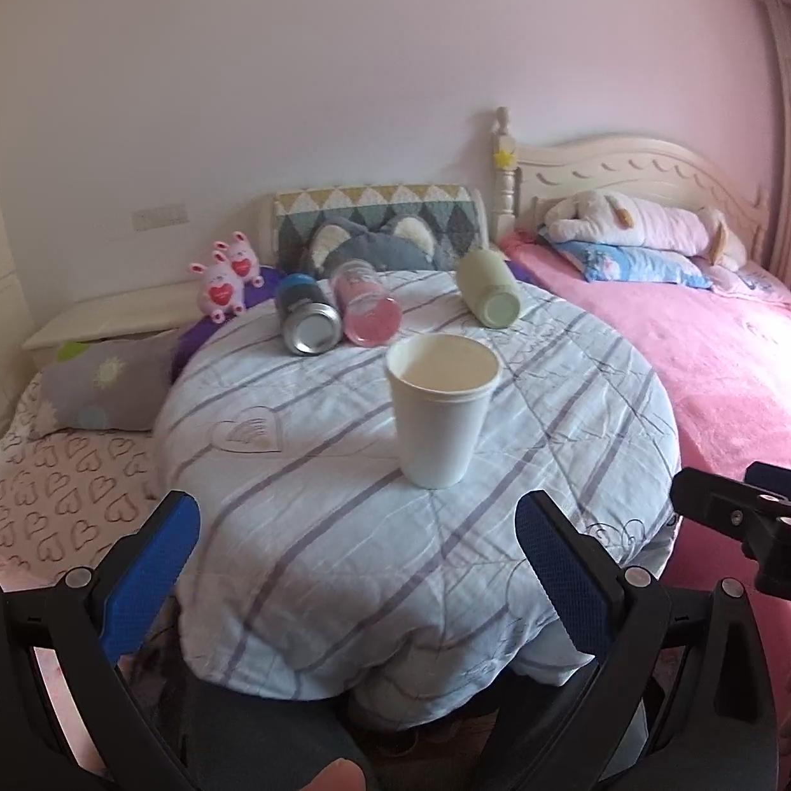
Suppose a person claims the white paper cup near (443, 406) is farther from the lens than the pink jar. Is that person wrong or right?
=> Wrong.
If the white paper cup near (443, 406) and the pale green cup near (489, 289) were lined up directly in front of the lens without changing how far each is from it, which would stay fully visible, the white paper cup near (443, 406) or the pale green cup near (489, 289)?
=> The white paper cup.
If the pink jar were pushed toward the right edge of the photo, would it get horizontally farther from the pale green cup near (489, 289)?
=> No.
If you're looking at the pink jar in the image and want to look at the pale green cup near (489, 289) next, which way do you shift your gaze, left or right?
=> Right.
